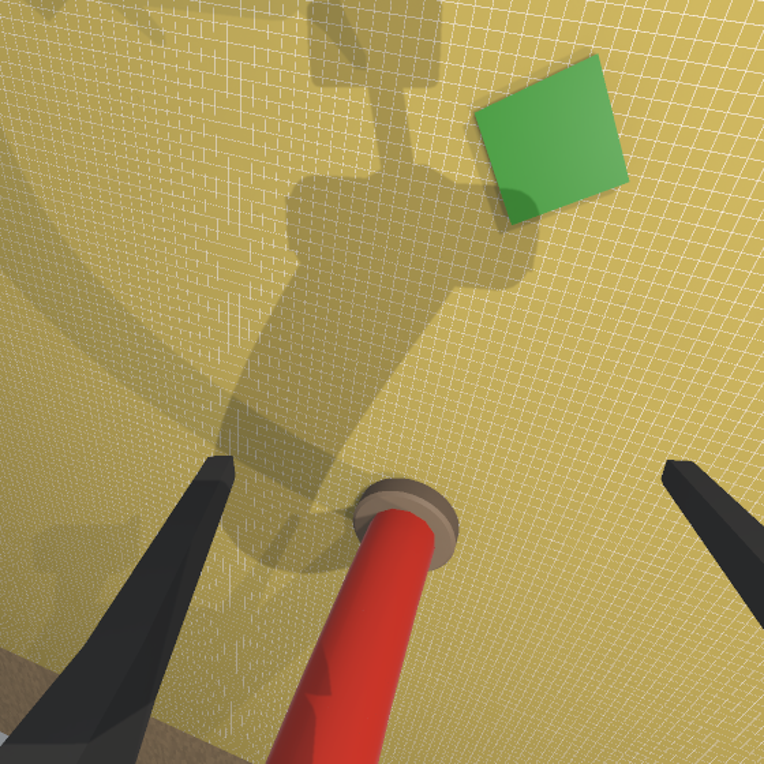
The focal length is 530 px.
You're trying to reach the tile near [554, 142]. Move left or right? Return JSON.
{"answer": "right"}
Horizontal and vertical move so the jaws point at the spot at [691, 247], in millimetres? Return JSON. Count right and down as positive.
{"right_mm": 159, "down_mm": -1}
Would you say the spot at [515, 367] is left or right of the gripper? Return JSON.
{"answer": "right"}
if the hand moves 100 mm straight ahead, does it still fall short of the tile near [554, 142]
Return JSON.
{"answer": true}
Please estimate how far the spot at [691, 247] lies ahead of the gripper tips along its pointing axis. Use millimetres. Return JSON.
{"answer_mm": 205}
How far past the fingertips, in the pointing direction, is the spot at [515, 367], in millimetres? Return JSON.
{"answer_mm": 235}
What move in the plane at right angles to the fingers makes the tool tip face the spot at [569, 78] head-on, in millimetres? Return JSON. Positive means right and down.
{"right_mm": 81, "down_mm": -84}
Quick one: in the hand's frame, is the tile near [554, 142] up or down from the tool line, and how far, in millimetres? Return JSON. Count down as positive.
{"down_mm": -54}
